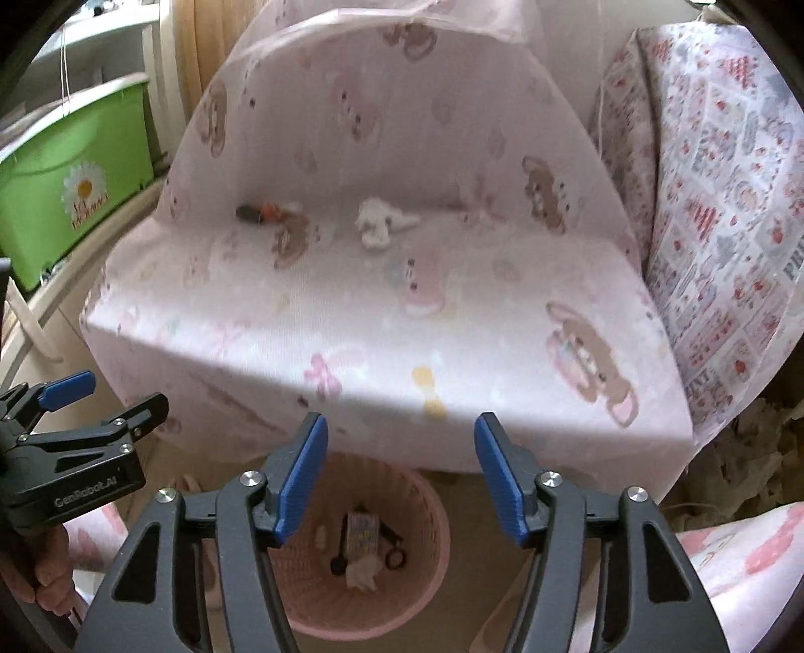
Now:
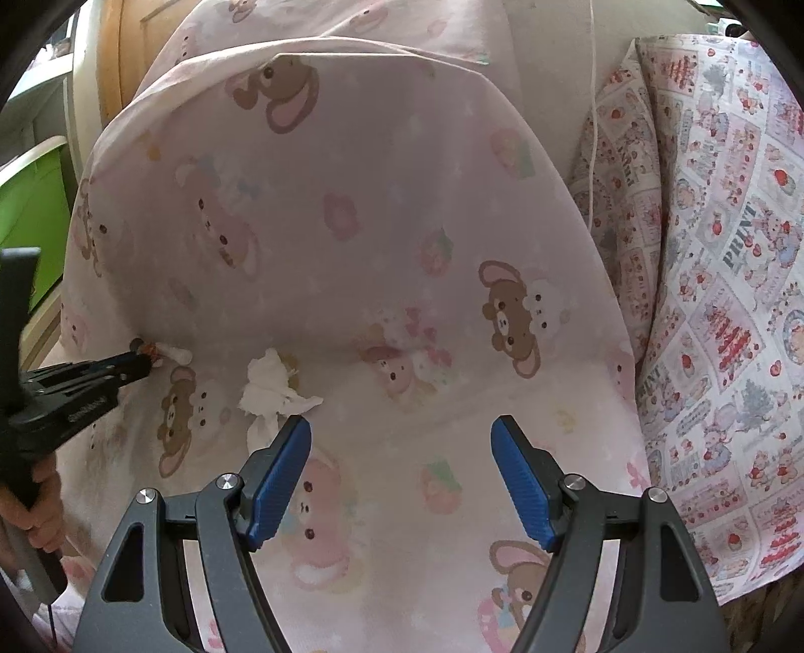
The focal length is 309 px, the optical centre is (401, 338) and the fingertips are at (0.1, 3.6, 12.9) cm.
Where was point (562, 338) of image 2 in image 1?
[581, 219]
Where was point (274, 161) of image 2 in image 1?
[404, 76]
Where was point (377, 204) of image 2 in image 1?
[463, 108]
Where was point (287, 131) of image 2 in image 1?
[415, 61]
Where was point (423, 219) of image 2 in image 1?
[489, 122]
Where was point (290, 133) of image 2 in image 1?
[417, 62]
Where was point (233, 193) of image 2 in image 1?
[372, 91]
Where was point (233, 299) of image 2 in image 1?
[354, 162]
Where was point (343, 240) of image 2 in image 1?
[442, 127]
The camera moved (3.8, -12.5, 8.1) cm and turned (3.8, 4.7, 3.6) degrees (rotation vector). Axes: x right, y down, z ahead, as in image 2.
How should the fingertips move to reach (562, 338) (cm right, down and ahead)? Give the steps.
Match in image 1: (581, 219)
Lens distortion: too large to triangulate
Estimated depth ≈ 22.3 cm
Right of the camera ≈ 12.8 cm
Down from the camera ≈ 0.0 cm
Offset = (right, down, depth) - fingertips = (12.8, 0.0, 22.3) - (0.1, 3.6, 12.9) = (12.7, -3.6, 9.4) cm
Would the fingertips close on that exact spot? no
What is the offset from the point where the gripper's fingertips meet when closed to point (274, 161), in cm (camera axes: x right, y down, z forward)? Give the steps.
Match in image 1: (404, 76)
Lens distortion: too large to triangulate
Estimated depth ≈ 13.2 cm
Right of the camera ≈ -6.6 cm
Down from the camera ≈ -9.2 cm
Offset = (right, down, depth) - fingertips = (-6.6, -9.2, 13.2) - (0.1, 3.6, 12.9) = (-6.7, -12.8, 0.3) cm
Would the fingertips close on that exact spot? no
